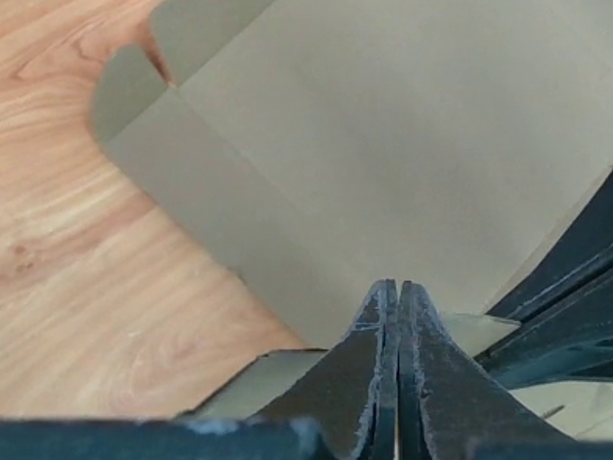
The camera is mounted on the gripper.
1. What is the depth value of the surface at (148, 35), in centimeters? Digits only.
45.9
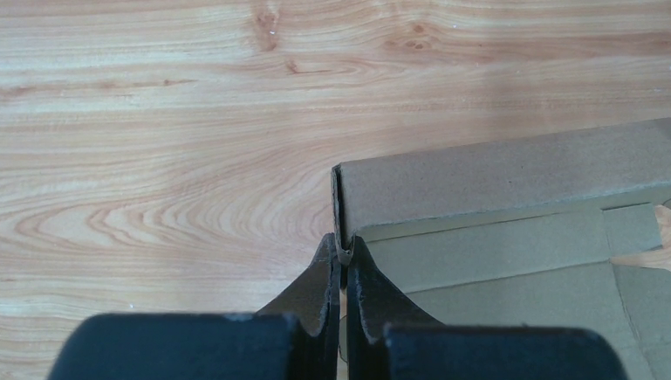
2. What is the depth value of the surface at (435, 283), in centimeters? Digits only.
18.0
